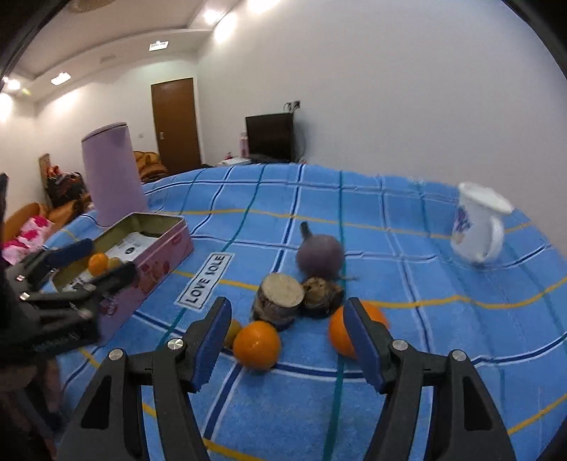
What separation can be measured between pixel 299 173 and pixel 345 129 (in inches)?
49.17

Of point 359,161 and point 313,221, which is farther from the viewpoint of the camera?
point 359,161

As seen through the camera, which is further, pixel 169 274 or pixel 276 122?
pixel 276 122

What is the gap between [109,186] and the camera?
33.2cm

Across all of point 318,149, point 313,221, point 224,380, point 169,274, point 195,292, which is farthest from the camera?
point 318,149

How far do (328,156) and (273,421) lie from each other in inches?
67.90

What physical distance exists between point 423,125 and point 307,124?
983 millimetres

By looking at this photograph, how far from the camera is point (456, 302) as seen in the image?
0.551 feet

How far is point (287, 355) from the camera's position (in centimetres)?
15.9

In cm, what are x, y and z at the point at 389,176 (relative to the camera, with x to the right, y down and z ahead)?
(19.7, -12.9, 36.5)

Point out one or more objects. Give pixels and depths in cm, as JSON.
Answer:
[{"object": "purple fruit", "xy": [319, 255], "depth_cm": 20.8}, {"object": "blue cloth", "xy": [354, 227], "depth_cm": 32.4}]

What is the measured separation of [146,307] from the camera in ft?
0.66

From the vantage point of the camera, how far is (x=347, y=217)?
34.5 centimetres

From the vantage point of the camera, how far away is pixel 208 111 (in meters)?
3.13

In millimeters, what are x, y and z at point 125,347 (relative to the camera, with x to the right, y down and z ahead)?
(-157, 101, 152)

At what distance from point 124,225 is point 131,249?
49mm

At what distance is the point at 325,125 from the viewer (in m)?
1.48

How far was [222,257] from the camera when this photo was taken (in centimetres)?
27.3
